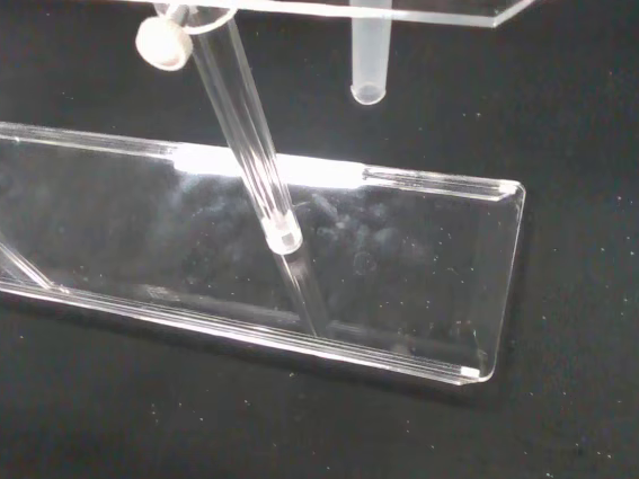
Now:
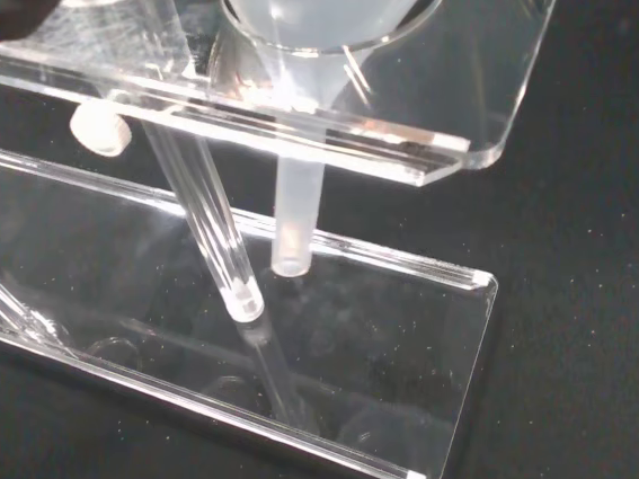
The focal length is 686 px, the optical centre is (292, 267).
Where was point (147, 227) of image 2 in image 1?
[175, 180]
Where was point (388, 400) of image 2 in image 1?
[432, 309]
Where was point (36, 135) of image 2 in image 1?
[54, 108]
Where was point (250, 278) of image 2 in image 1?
[288, 211]
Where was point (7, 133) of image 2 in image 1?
[25, 110]
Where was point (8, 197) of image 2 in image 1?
[36, 169]
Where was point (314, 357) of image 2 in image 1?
[356, 279]
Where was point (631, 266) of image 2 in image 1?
out of view
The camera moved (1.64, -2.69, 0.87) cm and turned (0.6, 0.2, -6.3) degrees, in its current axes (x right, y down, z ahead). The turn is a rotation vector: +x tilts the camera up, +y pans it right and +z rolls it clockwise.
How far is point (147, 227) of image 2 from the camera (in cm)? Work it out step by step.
Same point in image 1: (175, 180)
Lens distortion: small
Corrected for the turn = (175, 180) rotated by (-0.6, -0.2, 6.3) degrees = (183, 175)
Disparity in y = 175 - 227 = -52 px
Pixels from centre = 175 - 267 = -92 px
Depth = (focal length · move down - pixels from centre · move ahead) / disparity = (686 · (-2.69) - (-92) · 0.87) / (-52) = (-1845.34 - (-80.04)) / (-52) = -1765.3 / (-52) = 33.9 cm
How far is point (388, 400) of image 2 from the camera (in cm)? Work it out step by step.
Same point in image 1: (432, 309)
Lens distortion: small
Corrected for the turn = (432, 309) rotated by (-0.6, -0.2, 6.3) degrees = (424, 331)
Disparity in y = 331 - 400 = -69 px
Pixels from centre = 331 - 267 = 64 px
Depth = (focal length · move down - pixels from centre · move ahead) / disparity = (686 · (-2.69) - 64 · 0.87) / (-69) = (-1845.34 - 55.68) / (-69) = -1901.02 / (-69) = 27.6 cm
